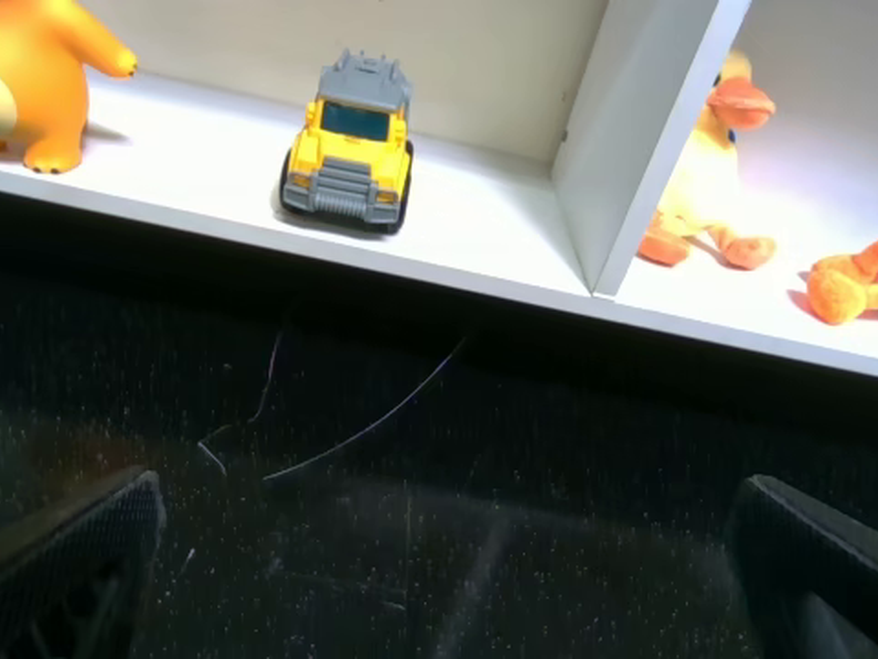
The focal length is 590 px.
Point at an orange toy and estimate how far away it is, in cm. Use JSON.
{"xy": [10, 48], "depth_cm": 25.1}
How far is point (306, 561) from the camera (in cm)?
24.9
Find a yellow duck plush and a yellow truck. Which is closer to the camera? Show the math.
Yellow duck plush: pixel (697, 211), depth ≈ 35.2 cm
Yellow truck: pixel (352, 154), depth ≈ 27.4 cm
Compare the depths: 27.4 < 35.2
Closer to the camera: yellow truck
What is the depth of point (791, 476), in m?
0.356
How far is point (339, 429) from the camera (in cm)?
31.5
